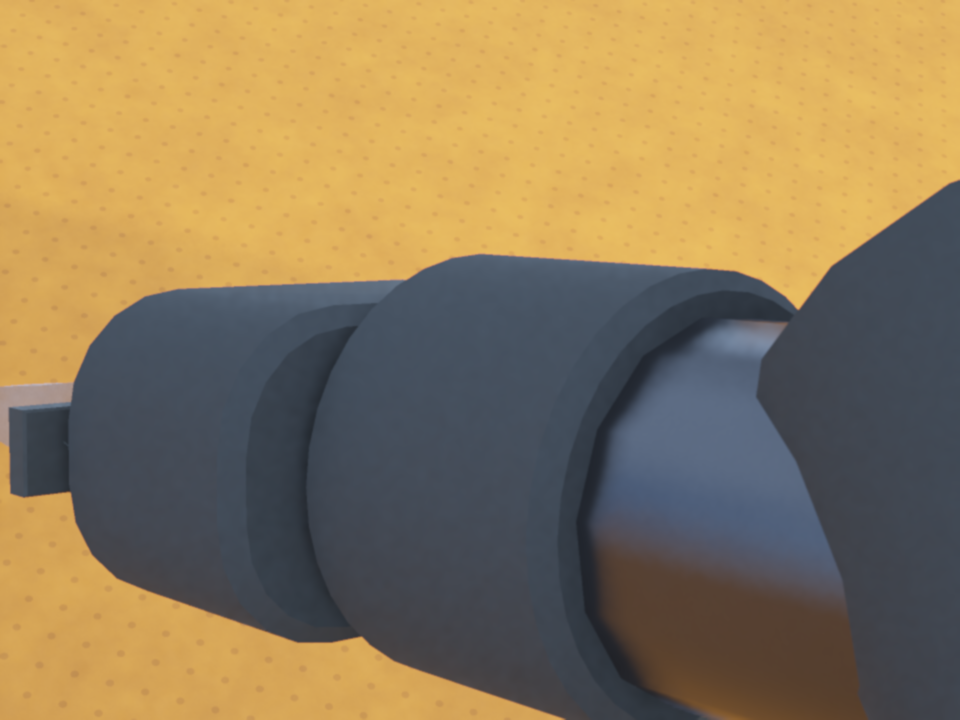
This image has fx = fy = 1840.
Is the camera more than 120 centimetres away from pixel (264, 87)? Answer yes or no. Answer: yes
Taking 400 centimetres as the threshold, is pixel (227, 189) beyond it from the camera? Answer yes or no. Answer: no
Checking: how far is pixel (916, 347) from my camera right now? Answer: approximately 21 centimetres
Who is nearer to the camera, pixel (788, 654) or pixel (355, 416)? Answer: pixel (788, 654)
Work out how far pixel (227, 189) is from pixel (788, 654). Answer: approximately 160 centimetres
